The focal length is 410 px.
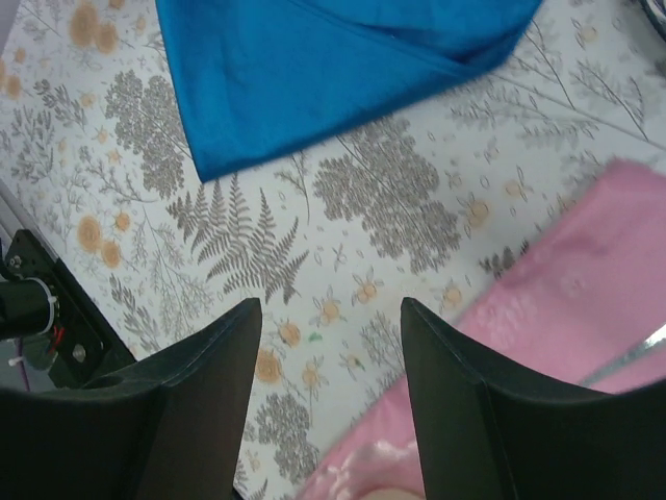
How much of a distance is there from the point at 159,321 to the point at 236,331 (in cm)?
32.6

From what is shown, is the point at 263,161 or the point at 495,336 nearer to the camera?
the point at 495,336

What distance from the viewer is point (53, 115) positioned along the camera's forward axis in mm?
457

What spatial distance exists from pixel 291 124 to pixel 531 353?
0.237m

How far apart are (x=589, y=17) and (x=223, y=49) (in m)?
0.268

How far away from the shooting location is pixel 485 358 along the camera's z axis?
8.9 cm

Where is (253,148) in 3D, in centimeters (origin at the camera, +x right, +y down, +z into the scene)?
(-6.6, -8.8, 33.7)

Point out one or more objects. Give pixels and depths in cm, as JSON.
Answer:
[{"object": "pink placemat", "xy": [583, 271], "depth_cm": 23.8}, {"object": "floral tablecloth", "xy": [261, 240], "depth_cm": 34.4}]

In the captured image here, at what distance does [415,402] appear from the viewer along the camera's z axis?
12.2 cm

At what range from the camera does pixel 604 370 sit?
9.45 inches

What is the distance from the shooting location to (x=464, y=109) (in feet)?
0.882

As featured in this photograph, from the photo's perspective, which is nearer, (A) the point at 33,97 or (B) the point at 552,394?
(B) the point at 552,394

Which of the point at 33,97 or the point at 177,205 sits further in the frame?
the point at 33,97

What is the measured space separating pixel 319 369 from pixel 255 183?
161 mm

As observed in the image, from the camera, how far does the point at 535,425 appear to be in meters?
0.050

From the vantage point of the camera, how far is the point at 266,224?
1.119 ft

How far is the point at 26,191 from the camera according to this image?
0.488 meters

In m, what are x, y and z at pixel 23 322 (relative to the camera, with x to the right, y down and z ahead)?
(-0.324, 0.071, 0.423)
